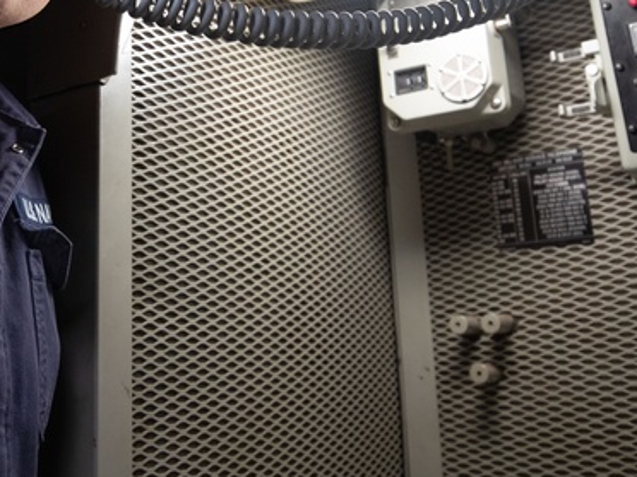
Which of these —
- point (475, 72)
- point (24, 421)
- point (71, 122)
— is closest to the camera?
point (24, 421)

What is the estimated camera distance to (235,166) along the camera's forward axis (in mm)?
1292

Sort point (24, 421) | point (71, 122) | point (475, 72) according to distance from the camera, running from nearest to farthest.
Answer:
point (24, 421), point (71, 122), point (475, 72)

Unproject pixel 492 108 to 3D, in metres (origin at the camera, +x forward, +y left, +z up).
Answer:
(1.59, -0.30, 0.24)

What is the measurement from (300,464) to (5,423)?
0.59 metres

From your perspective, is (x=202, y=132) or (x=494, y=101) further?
(x=494, y=101)

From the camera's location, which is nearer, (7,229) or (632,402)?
(7,229)

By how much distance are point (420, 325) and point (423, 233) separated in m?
0.18

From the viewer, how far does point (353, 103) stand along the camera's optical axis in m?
1.71

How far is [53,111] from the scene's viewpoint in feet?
3.58

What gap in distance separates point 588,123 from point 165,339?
0.94 m

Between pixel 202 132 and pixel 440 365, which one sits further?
pixel 440 365

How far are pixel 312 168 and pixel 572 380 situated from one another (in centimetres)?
59

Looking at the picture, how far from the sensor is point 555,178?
5.52 ft

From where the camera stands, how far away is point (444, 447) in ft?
5.61

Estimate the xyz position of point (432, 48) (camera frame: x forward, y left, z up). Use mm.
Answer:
(1576, -196, 349)

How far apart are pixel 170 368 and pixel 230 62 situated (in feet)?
1.63

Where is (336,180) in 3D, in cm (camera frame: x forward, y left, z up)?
(160, -2, 11)

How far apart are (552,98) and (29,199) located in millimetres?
1072

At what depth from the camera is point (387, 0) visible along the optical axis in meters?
1.53

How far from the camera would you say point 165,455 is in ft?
3.59

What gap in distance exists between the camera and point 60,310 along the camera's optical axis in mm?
1031

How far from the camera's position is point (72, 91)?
3.53ft
